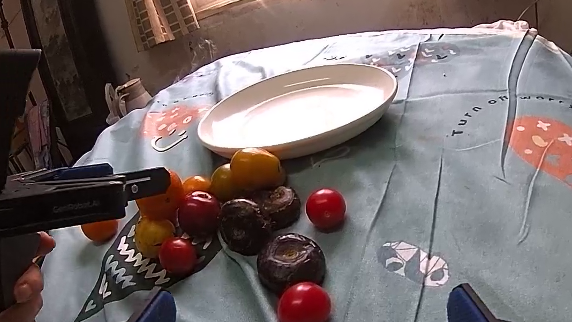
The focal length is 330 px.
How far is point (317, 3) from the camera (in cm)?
112.7
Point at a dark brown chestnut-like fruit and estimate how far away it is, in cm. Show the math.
Location: (289, 260)
Endpoints: (257, 270), (323, 253)
Size in pixels = sqrt((323 - 257)^2 + (270 - 253)^2) = 68 px
Real size ≈ 4.4 cm
Distance = focal length * real size / size in pixels = 330 * 4.4 / 68 = 21.4 cm
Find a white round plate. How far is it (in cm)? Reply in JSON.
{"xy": [310, 110], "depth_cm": 42.1}
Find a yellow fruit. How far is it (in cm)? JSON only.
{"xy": [152, 233], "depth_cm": 25.2}
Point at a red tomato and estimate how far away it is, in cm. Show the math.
Location: (304, 308)
Endpoints: (277, 308), (330, 308)
Size in pixels = 330 - 277 = 53 px
Real size ≈ 3.0 cm
Distance = focal length * real size / size in pixels = 330 * 3.0 / 53 = 18.7 cm
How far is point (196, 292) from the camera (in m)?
0.221
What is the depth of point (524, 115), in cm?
28.7
